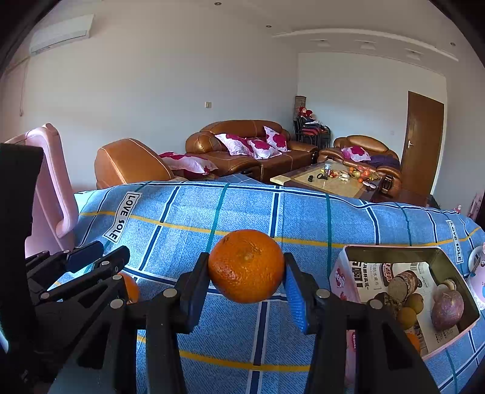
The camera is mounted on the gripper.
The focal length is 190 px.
- Point to a big orange. If something is missing from the image, reply "absent".
- 246,266
